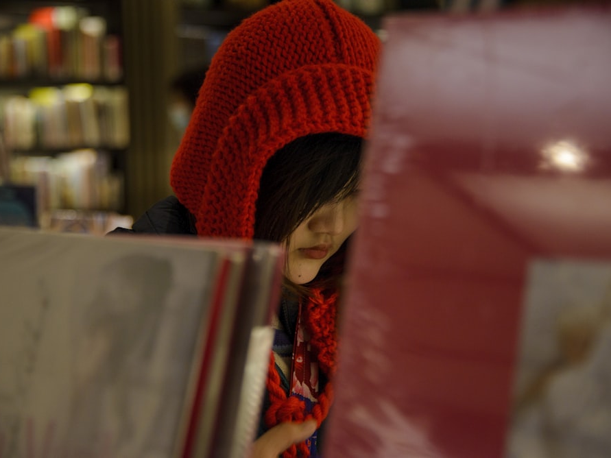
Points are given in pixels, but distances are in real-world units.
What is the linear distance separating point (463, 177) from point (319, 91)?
1.67 ft

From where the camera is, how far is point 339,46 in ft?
2.56

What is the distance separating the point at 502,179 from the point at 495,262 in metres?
0.04

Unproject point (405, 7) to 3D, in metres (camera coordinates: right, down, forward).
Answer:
(0.59, -1.30, 3.22)

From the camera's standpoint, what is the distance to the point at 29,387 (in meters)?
0.36

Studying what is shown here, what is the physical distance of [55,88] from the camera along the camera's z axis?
11.9 feet

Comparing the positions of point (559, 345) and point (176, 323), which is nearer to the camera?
point (559, 345)

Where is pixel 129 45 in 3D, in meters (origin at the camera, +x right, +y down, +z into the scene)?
(-1.10, -1.14, 3.42)

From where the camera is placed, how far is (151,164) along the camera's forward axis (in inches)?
139

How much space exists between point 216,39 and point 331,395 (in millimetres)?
3071

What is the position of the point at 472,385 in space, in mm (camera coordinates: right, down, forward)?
(79, 74, 259)

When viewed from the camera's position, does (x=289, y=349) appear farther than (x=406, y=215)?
Yes

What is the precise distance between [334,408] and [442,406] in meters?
0.06

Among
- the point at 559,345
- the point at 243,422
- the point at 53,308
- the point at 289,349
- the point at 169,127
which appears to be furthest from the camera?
the point at 169,127

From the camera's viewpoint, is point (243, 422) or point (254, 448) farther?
point (254, 448)

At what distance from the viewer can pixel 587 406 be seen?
25 centimetres

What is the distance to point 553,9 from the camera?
0.85 feet

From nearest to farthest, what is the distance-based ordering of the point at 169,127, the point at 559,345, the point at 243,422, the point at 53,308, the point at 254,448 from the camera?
1. the point at 559,345
2. the point at 243,422
3. the point at 53,308
4. the point at 254,448
5. the point at 169,127

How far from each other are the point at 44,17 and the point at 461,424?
155 inches

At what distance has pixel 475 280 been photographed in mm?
261

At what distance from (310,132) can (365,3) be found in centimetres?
304

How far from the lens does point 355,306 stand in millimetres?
279

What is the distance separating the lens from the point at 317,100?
29.1 inches
